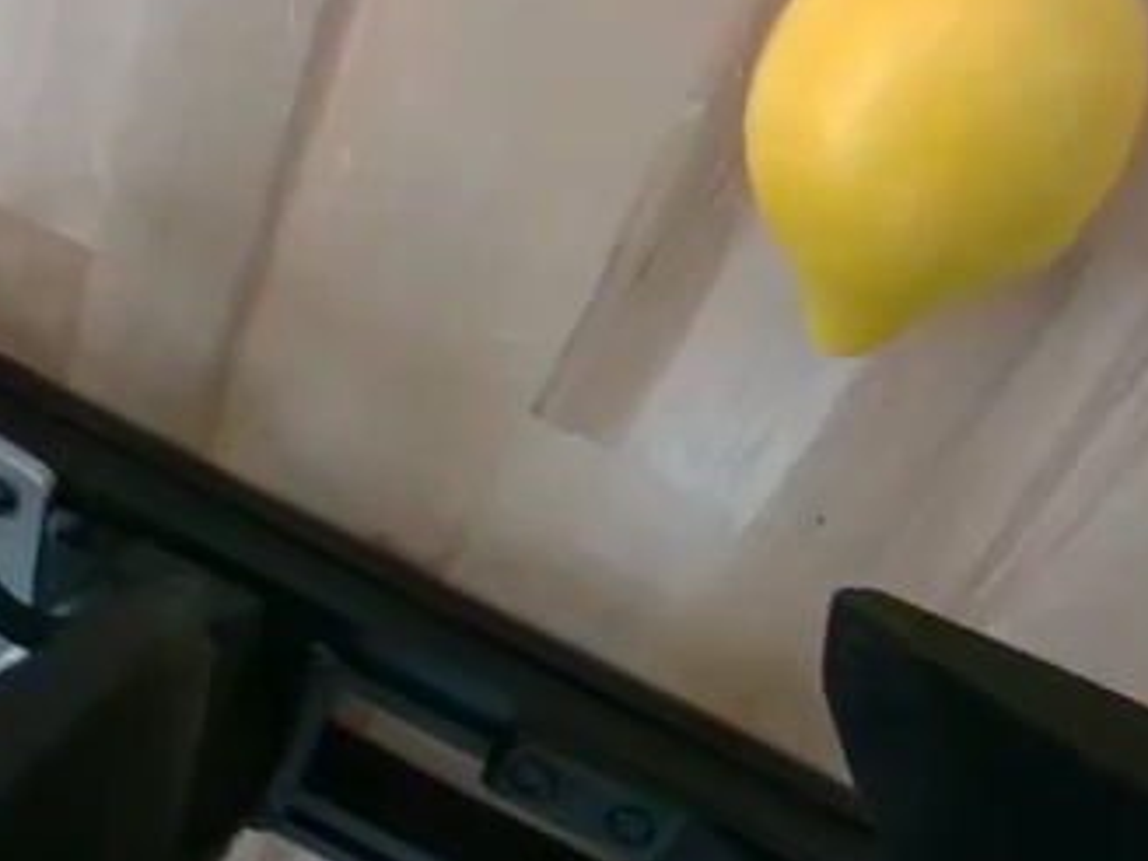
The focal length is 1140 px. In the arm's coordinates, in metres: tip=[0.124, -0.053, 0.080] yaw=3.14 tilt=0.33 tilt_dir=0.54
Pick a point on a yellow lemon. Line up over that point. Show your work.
Yellow lemon: pixel (953, 64)
Going straight down, the gripper lands at: (645, 260)
Gap right in the picture ≈ 0.038 m
Gap up in the picture ≈ 0.043 m
Picture right, in the arm's axes = (cos(yaw), sin(yaw)) = (cos(3.14), sin(3.14)) = (-1.000, 0.002)
Picture up, in the arm's axes = (-sin(yaw), cos(yaw)) = (-0.002, -1.000)
Move = gap right × picture right + gap up × picture up = 0.038 × (-1.000, 0.002) + 0.043 × (-0.002, -1.000) = (-0.038, -0.043) m
Goal = tip + move = (0.124, -0.053) + (-0.038, -0.043) = (0.086, -0.096) m
Length of the move = √((-0.038)² + (-0.043)²) = 0.057 m
Lined up already (within 0.02 m)? 0.057 ≥ 0.02, so no
